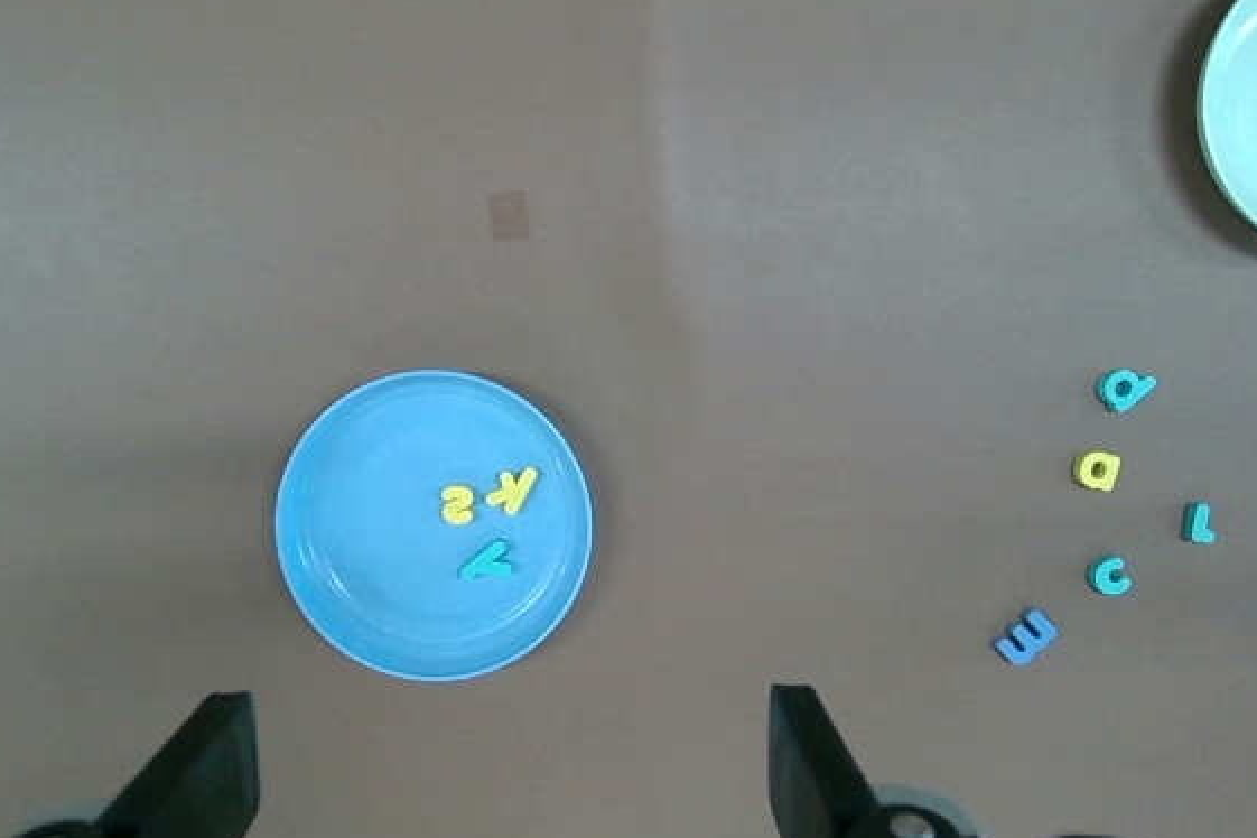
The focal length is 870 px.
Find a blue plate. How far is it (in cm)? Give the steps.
Pixel: (433, 585)
Edge pixels: (276, 525), (590, 525)
Size in pixels = 590 − 276 = 314 px
Real size ≈ 19.6 cm
Depth = focal length × real size ÷ size in pixels = 870 × 19.6 ÷ 314 = 54.3 cm
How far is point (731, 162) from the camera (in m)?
0.548
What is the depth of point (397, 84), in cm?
54.0
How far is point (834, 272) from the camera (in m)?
0.556
